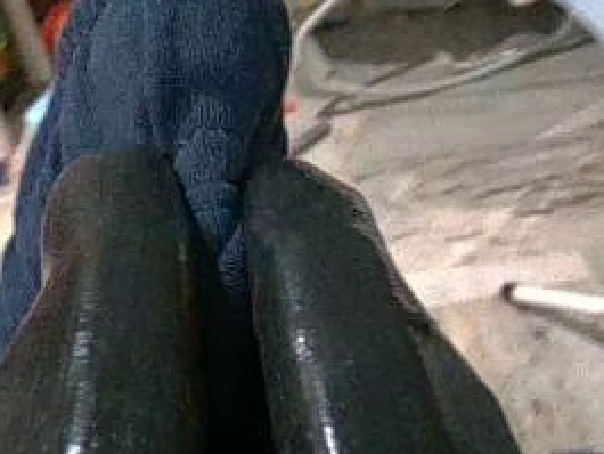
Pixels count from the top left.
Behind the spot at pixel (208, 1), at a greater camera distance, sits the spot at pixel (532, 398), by 1.088 metres.
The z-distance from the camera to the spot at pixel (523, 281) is 1.352 metres.
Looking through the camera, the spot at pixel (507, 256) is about 1.399 metres away.
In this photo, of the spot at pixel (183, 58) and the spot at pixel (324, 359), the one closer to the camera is the spot at pixel (324, 359).
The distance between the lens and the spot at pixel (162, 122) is 0.091 metres.
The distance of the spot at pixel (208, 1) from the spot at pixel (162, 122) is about 0.014 metres.
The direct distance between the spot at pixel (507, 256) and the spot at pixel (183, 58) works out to 1.342 metres.
